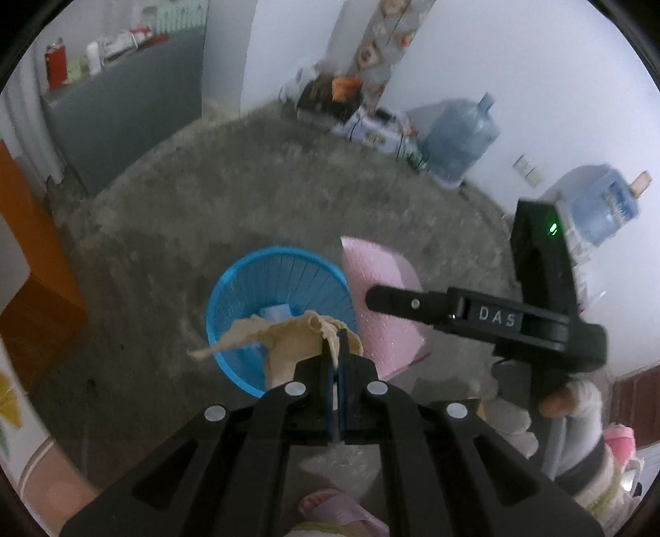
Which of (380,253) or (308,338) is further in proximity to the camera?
(380,253)

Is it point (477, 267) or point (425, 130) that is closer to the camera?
point (477, 267)

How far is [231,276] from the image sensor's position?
1.228 ft

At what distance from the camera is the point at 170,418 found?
0.402m

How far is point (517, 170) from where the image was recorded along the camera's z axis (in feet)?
3.153

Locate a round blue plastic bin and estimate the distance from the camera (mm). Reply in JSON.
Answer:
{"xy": [231, 298], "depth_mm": 395}

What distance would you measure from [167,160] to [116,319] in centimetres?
54.3

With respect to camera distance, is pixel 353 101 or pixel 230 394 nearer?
pixel 230 394

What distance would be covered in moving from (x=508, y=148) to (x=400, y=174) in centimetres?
63.7

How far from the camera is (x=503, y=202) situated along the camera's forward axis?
1.153 m

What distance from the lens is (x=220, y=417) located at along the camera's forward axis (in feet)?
0.209

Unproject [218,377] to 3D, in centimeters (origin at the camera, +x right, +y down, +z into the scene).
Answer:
(-24.1, 21.5, 47.9)

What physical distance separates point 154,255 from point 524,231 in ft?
2.317

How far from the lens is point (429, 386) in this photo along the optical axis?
24.10 inches

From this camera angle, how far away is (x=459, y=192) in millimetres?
1056

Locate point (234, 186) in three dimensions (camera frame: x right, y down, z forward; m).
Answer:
(-0.285, -0.270, 0.690)

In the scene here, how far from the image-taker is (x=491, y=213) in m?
1.102

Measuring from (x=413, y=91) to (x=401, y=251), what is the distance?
831 millimetres
